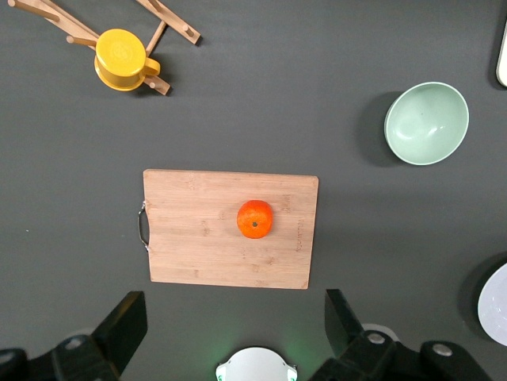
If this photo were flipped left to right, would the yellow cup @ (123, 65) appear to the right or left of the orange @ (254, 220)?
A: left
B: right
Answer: B
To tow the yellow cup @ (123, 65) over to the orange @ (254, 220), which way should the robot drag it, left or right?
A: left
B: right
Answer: B
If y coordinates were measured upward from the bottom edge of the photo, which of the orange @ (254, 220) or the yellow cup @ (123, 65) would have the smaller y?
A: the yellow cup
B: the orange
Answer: B
